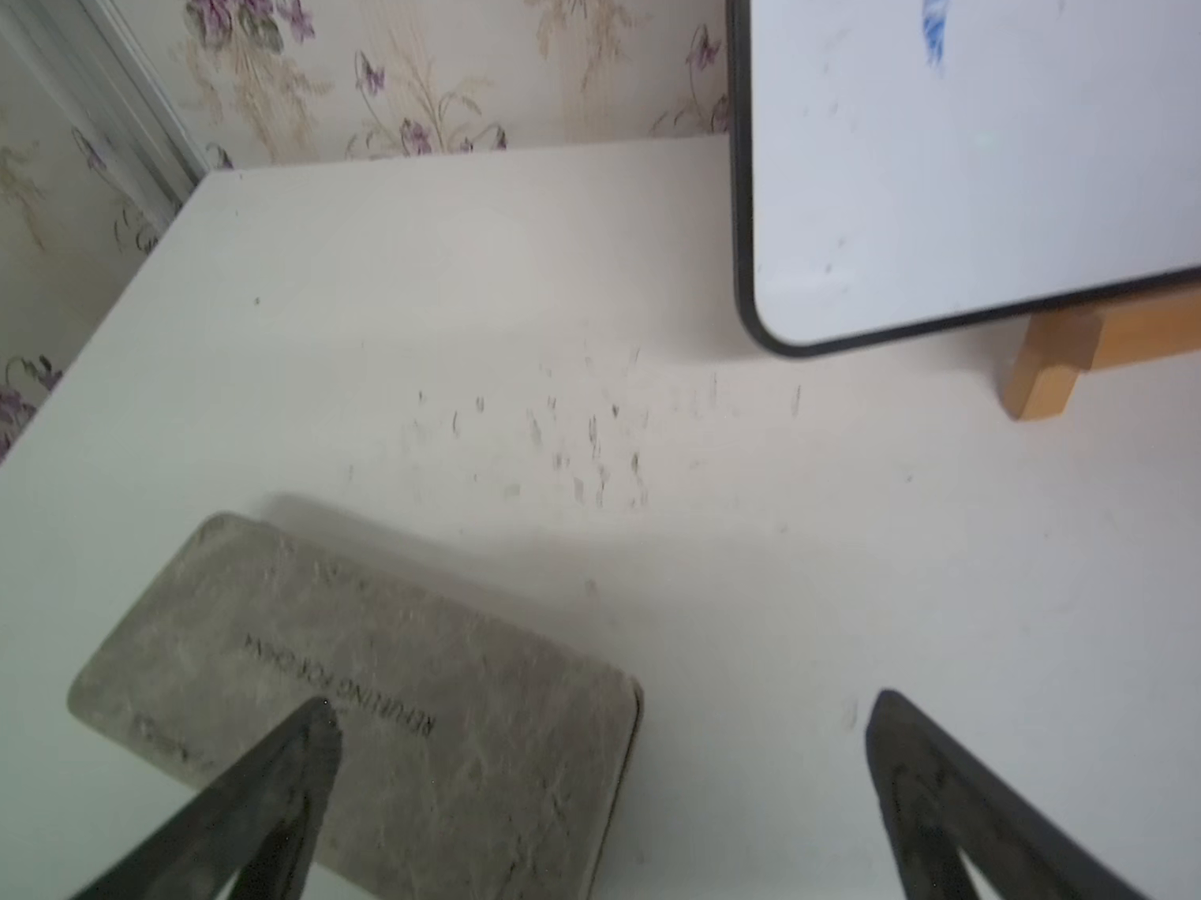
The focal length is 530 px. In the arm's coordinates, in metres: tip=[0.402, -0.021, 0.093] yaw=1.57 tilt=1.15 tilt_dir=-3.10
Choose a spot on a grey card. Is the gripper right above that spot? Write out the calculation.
Grey card: at (490, 724)
Spot straight below the gripper: (625, 768)
Gap right in the picture ≈ -0.036 m
Gap up in the picture ≈ 0.009 m
Picture right, in the arm's axes = (cos(yaw), sin(yaw)) = (cos(1.57), sin(1.57)) = (0.001, 1.000)
Picture up, in the arm's axes = (-sin(yaw), cos(yaw)) = (-1.000, 0.001)
Move = gap right × picture right + gap up × picture up = -0.036 × (0.001, 1.000) + 0.009 × (-1.000, 0.001) = (-0.009, -0.036) m
New position = tip + move = (0.402, -0.021) + (-0.009, -0.036) = (0.393, -0.057) m
Distance to move = √((-0.009)² + (-0.036)²) = 0.037 m
Lined up (within 0.02 m)? 0.037 ≥ 0.02, so no
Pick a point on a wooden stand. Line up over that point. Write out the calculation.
Wooden stand: at (1111, 319)
Spot straight below the gripper: (625, 768)
Gap right in the picture ≈ 0.165 m
Gap up in the picture ≈ 0.111 m
Picture right, in the arm's axes = (cos(yaw), sin(yaw)) = (cos(1.57), sin(1.57)) = (0.001, 1.000)
Picture up, in the arm's axes = (-sin(yaw), cos(yaw)) = (-1.000, 0.001)
Move = gap right × picture right + gap up × picture up = 0.165 × (0.001, 1.000) + 0.111 × (-1.000, 0.001) = (-0.111, 0.165) m
New position = tip + move = (0.402, -0.021) + (-0.111, 0.165) = (0.291, 0.144) m
Distance to move = √((-0.111)² + 0.165²) = 0.199 m
Lined up already (within 0.02 m)? 0.199 ≥ 0.02, so no
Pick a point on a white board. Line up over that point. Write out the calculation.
White board: at (1121, 125)
Spot straight below the gripper: (625, 768)
Gap right in the picture ≈ 0.167 m
Gap up in the picture ≈ 0.152 m
Picture right, in the arm's axes = (cos(yaw), sin(yaw)) = (cos(1.57), sin(1.57)) = (0.001, 1.000)
Picture up, in the arm's axes = (-sin(yaw), cos(yaw)) = (-1.000, 0.001)
Move = gap right × picture right + gap up × picture up = 0.167 × (0.001, 1.000) + 0.152 × (-1.000, 0.001) = (-0.152, 0.167) m
New position = tip + move = (0.402, -0.021) + (-0.152, 0.167) = (0.250, 0.146) m
Distance to move = √((-0.152)² + 0.167²) = 0.226 m
Lined up already (within 0.02 m)? 0.226 ≥ 0.02, so no
